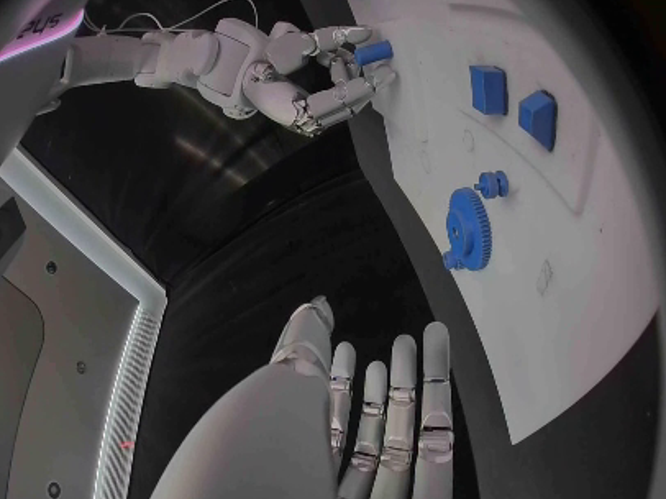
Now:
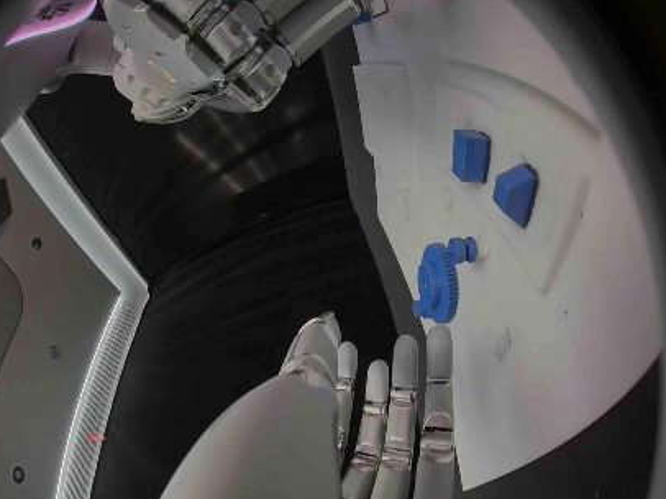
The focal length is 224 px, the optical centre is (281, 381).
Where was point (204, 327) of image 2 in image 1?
[226, 321]
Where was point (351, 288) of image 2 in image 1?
[371, 258]
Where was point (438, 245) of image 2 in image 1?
[465, 189]
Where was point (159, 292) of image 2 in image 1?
[177, 295]
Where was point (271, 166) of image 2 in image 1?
[273, 152]
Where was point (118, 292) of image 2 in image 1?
[137, 302]
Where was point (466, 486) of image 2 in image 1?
[515, 439]
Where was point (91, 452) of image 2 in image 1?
[124, 459]
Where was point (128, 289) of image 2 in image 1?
[146, 297]
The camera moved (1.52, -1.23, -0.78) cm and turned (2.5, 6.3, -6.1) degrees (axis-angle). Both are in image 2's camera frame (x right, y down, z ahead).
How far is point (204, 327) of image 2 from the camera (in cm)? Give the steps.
Match in image 1: (226, 321)
Lens distortion: too large to triangulate
Depth ≈ 99.9 cm
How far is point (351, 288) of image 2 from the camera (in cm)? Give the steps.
Match in image 1: (371, 258)
Lens distortion: too large to triangulate
Depth ≈ 73.3 cm
